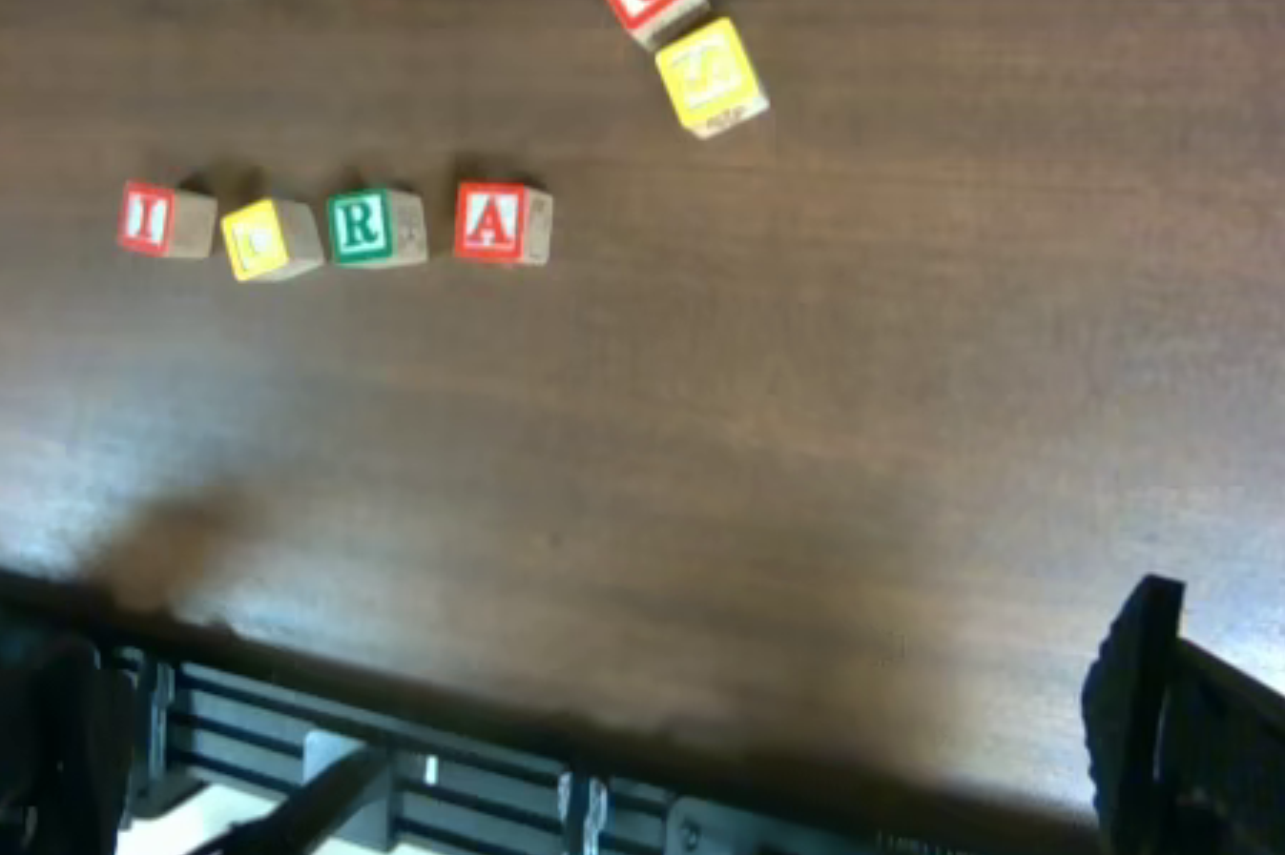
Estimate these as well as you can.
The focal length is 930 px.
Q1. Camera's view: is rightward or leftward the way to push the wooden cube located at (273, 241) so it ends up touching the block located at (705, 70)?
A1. rightward

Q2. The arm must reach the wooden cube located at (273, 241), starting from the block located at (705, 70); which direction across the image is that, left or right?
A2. left

